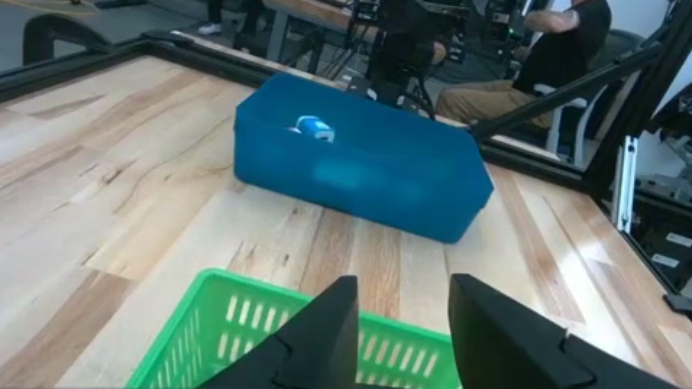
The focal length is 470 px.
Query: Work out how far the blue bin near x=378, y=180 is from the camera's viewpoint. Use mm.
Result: 451
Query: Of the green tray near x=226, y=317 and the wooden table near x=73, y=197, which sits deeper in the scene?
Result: wooden table
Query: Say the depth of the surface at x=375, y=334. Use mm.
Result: 259
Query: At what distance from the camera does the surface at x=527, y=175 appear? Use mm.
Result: 760
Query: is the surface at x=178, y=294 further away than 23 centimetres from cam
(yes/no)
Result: Yes.
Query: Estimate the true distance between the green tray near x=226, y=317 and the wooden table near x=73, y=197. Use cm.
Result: 20.0
